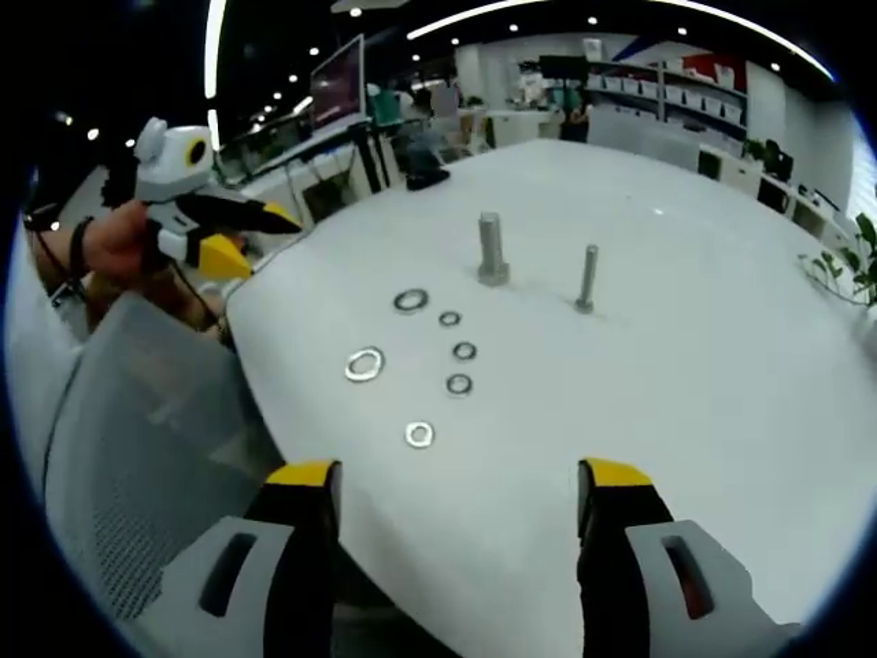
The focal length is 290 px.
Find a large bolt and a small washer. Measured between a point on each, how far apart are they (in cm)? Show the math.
Large bolt: pixel (495, 267), depth: about 26.9 cm
Small washer: pixel (413, 300), depth: about 28.1 cm
Offset in the image plane: about 8.5 cm
Depth offset = 28.1 - 26.9 = 1.2 cm
Total distance = sqrt(offset in the image plane^2 + depth offset^2) = sqrt(8.5^2 + 1.2^2) = 8.6 cm
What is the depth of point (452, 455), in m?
0.166
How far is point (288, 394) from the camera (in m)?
0.222
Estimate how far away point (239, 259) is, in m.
0.164
